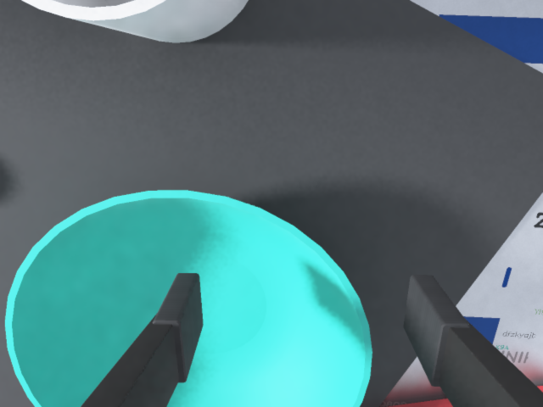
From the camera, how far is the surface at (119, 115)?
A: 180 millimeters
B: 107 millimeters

A

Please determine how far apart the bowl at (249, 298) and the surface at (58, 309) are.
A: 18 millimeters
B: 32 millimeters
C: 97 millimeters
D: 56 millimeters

C

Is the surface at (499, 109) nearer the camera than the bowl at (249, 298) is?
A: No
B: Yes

B

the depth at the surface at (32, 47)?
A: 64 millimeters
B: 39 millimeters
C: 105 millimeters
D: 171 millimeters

D

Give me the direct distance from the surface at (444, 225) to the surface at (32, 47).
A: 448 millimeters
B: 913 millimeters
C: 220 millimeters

C

